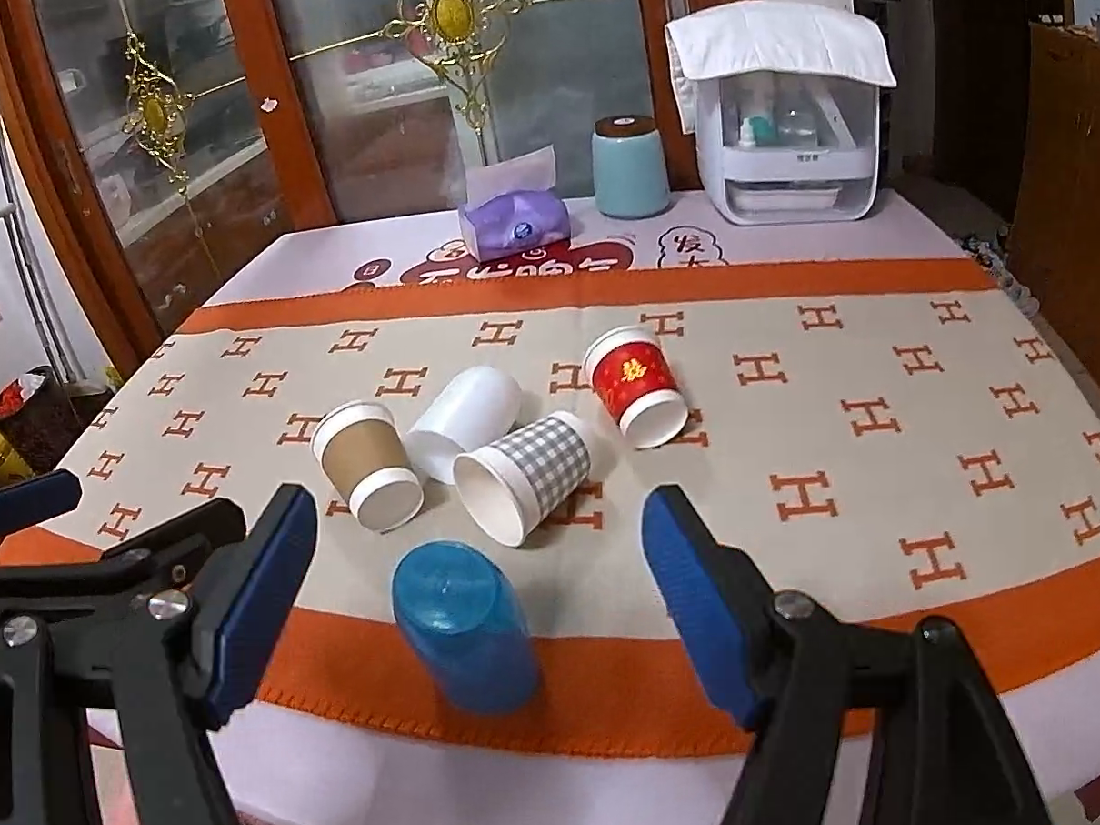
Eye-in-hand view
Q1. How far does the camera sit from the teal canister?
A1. About 73.0 centimetres

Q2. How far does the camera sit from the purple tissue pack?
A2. About 72.2 centimetres

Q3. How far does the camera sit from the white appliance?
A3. About 58.4 centimetres

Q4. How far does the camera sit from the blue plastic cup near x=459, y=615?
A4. About 22.9 centimetres

